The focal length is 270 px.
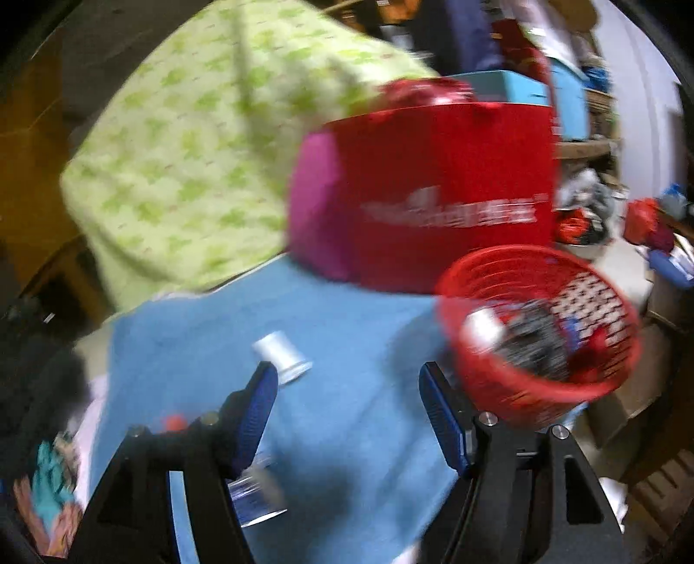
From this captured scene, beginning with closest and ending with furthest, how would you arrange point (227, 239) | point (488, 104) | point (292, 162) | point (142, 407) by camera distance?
point (488, 104)
point (142, 407)
point (292, 162)
point (227, 239)

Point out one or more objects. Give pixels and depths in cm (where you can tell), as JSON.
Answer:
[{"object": "green floral quilt", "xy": [195, 143], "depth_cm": 80.3}, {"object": "crumpled black plastic bag", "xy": [533, 342], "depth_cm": 22.7}, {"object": "white bottle cap", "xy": [282, 349], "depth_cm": 42.1}, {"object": "white wad", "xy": [481, 327], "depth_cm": 26.9}, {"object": "red mesh basket", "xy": [607, 382]}, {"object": "red paper bag", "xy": [446, 186], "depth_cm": 30.6}]

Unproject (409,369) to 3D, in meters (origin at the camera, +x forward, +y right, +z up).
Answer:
(0.348, 0.087, -0.100)

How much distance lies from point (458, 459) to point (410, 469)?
219 millimetres

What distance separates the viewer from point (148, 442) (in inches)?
2.29

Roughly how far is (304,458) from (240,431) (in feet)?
0.843

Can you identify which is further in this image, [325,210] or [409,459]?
[325,210]

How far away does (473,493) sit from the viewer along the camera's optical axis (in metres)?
0.047

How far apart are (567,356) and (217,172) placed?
115.6 cm

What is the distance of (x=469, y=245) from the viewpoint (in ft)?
1.159

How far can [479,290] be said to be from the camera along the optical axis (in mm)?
329

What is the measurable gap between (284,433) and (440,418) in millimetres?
288

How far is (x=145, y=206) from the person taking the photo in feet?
2.606

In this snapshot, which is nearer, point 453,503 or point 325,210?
point 453,503

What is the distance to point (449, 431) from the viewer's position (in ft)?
0.253

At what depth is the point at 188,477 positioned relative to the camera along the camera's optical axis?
0.048 m

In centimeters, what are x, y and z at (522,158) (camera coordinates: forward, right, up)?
(25.1, 22.4, 17.7)

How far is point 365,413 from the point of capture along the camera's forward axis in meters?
0.313
